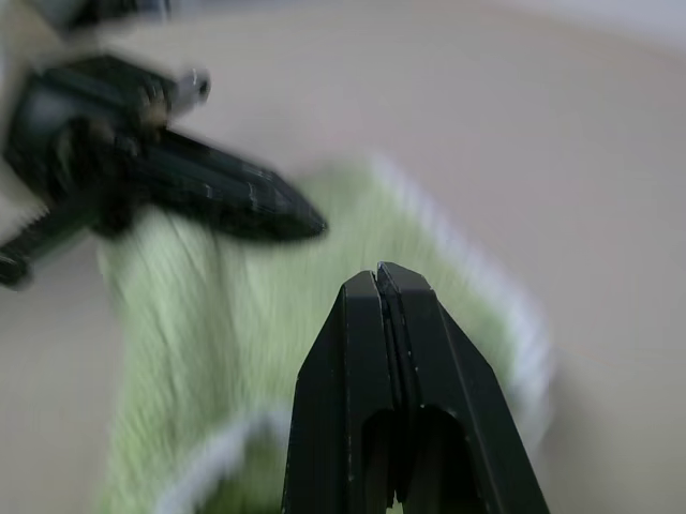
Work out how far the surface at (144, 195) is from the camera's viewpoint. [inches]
6.3 in.
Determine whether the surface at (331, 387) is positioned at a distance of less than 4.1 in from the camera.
Yes.
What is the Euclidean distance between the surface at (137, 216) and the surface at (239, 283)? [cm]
4.9 cm.
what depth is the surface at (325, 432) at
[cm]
5.8 cm.
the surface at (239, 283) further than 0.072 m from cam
Yes.
